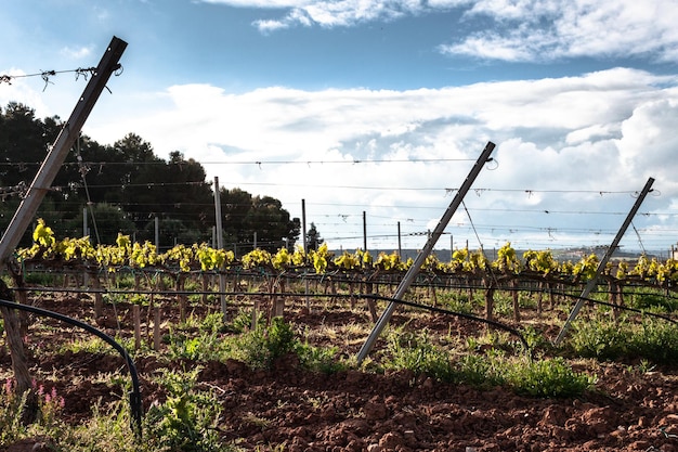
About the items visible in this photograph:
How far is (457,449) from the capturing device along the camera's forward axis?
14.8ft

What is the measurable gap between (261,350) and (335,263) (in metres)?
10.1

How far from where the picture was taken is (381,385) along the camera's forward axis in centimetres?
612

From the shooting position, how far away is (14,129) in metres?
35.7

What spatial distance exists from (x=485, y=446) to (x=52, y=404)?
9.50ft

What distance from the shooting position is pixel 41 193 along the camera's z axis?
511 cm

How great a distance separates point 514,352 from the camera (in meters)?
8.60

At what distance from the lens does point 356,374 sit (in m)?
6.38

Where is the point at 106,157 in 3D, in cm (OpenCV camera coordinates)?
(-1289, -379, 3819)

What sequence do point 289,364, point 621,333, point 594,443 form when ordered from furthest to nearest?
point 621,333 > point 289,364 > point 594,443

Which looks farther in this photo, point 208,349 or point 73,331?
point 73,331

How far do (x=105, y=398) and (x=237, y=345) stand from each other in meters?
1.61

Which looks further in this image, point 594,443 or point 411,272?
point 411,272

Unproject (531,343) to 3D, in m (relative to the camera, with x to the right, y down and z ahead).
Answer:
(2.30, 1.40, 8.23)

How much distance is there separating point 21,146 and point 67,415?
33812mm

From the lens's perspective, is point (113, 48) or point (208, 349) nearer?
point (113, 48)

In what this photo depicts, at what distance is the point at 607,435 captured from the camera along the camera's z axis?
4.77 m

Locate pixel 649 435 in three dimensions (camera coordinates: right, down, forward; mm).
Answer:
(2101, 1415, 4660)

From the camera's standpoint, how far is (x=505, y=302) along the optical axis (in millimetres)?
16375

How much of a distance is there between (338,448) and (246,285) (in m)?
18.6

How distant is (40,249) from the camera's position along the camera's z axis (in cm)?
988

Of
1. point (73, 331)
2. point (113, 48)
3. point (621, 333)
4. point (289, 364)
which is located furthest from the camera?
point (73, 331)

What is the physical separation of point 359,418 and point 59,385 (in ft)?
9.89
